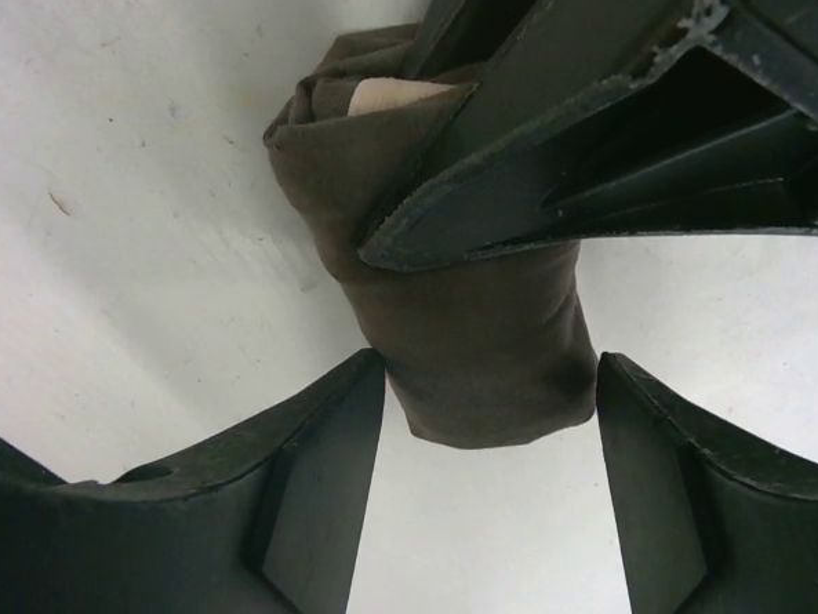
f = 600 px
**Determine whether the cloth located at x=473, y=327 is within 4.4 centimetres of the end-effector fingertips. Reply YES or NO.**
YES

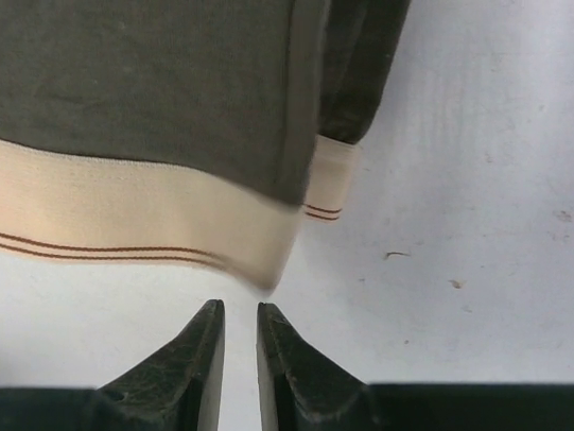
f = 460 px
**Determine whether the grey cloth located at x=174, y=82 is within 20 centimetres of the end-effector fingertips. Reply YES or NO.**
YES

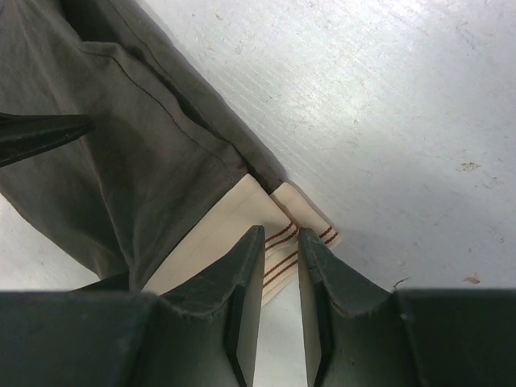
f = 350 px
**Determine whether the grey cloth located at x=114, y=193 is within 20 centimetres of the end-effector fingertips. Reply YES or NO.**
YES

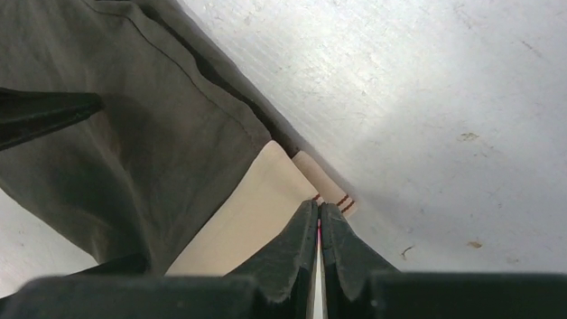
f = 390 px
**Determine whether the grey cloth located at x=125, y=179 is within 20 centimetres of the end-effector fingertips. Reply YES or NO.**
YES

